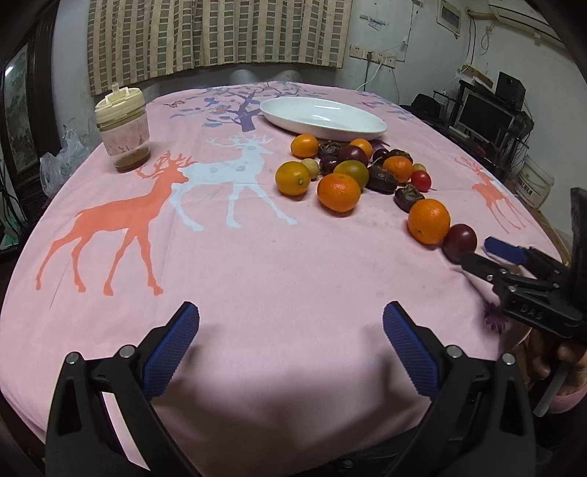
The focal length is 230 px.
The distance between the lens and pixel (381, 137) is 404 millimeters.
Judging by eye, pixel (265, 236) is 192 millimeters from the camera.
Of pixel (253, 216) and pixel (215, 326), the more remote from the camera is pixel (253, 216).
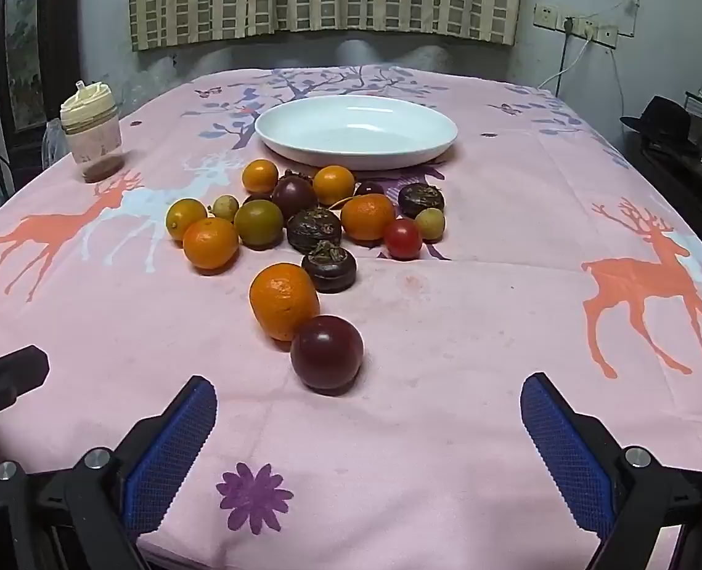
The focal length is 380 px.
The distance between the lens and pixel (449, 183) is 381 millimeters.
Judging by eye, pixel (560, 532) is 122 millimeters from the camera.
Of pixel (305, 46) and pixel (291, 72), the more remote from the camera is pixel (305, 46).
